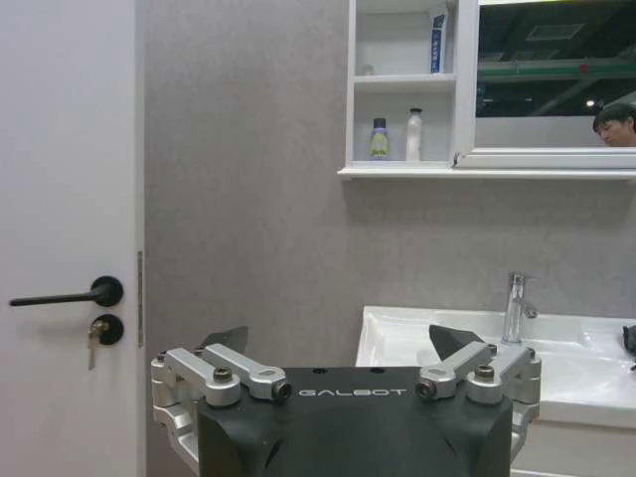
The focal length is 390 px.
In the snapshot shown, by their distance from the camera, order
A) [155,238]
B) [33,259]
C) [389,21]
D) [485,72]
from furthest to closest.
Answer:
[155,238] > [389,21] > [485,72] > [33,259]

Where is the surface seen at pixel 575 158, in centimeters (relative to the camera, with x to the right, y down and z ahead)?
(61.8, -20.3, 92.9)

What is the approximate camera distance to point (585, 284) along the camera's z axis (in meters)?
1.053

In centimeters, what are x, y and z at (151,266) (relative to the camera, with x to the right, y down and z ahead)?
(-45.2, 6.4, 105.6)

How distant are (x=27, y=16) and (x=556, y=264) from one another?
1273mm

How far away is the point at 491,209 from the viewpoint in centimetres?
107.5

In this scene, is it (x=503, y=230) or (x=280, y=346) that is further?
(x=280, y=346)

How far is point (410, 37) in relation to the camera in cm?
106.4

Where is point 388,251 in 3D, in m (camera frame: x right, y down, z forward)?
(0.199, 0.025, 1.120)

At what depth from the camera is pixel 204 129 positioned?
1.169m

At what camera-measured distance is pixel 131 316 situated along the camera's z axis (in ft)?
2.141

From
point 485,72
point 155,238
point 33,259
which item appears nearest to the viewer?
point 33,259

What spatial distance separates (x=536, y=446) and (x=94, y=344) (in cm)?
75.1

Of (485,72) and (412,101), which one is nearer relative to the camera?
(485,72)

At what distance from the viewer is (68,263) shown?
0.644m

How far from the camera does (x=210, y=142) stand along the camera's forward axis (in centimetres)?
116.9

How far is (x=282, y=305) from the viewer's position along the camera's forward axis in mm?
1171

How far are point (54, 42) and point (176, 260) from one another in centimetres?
69.0

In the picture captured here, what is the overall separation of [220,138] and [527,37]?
859 mm

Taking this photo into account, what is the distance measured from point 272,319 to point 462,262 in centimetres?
57.5

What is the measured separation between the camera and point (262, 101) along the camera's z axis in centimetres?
114.3

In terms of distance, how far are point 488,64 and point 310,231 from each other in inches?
25.01

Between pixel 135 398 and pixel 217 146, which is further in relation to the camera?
pixel 217 146
